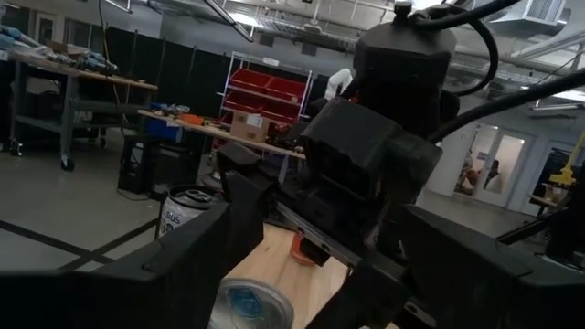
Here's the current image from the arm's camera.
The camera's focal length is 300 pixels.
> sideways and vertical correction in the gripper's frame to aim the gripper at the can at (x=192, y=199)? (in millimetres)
left by 93 millimetres; down by 51 millimetres
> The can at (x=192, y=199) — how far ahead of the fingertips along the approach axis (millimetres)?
approx. 119 millimetres
